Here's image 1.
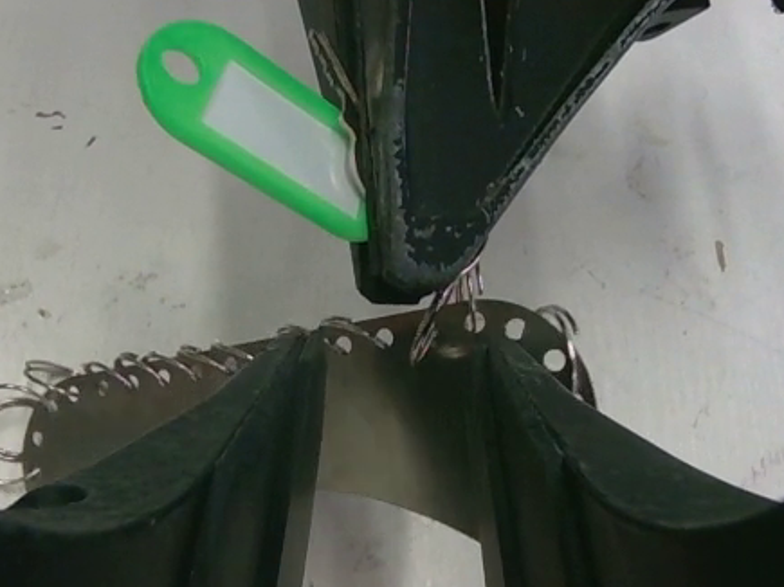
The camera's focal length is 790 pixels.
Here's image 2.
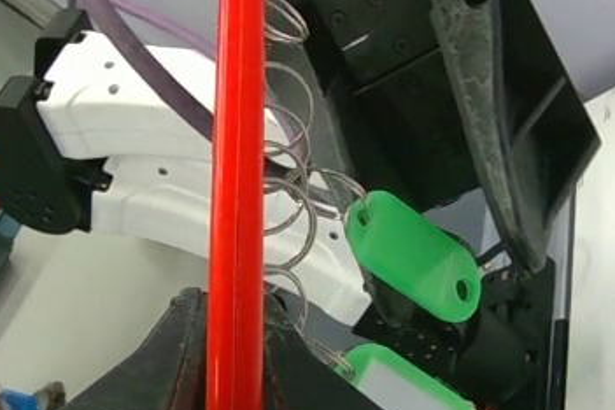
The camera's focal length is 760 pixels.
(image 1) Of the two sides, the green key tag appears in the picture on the left.
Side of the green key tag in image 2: right.
